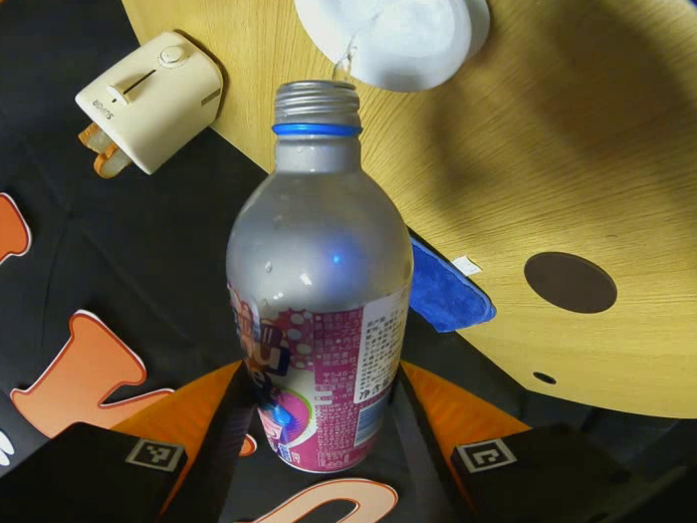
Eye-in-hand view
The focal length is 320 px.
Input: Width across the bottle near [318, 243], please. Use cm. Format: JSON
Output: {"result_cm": 5.6}
